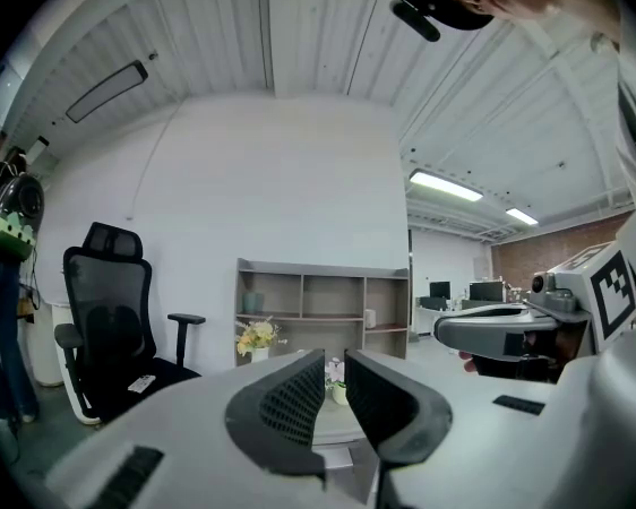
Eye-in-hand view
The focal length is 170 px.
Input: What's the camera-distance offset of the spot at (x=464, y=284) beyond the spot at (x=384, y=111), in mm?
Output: Subtracting the depth of the spot at (x=384, y=111) from that of the spot at (x=464, y=284) gives 2391 mm.
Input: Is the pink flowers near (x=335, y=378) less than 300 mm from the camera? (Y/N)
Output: N
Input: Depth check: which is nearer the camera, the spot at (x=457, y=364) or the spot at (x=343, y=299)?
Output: Between the spot at (x=457, y=364) and the spot at (x=343, y=299), the one closer to the camera is the spot at (x=343, y=299).
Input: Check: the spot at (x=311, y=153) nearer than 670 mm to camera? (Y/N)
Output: N
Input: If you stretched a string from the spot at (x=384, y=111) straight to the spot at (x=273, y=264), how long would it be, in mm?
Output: Measured point to point, the spot at (x=384, y=111) and the spot at (x=273, y=264) are 1637 mm apart.
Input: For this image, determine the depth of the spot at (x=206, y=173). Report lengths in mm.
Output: The spot at (x=206, y=173) appears at a camera distance of 1015 mm.
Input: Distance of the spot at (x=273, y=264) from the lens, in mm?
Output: The spot at (x=273, y=264) sits 927 mm from the camera.
